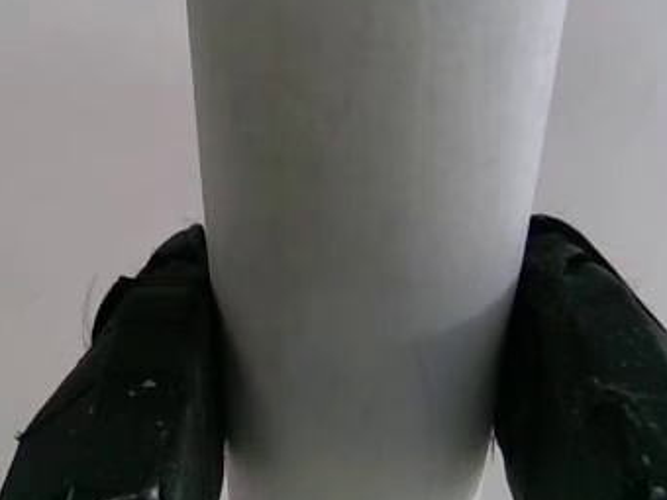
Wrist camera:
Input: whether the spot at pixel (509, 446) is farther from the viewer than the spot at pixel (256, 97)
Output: yes
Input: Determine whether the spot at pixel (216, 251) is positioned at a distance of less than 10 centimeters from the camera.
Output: yes
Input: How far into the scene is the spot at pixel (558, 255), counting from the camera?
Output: 8.3 centimeters
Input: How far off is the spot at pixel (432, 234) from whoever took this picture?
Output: 6.9 centimeters
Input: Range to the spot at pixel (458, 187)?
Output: 6.7 centimeters
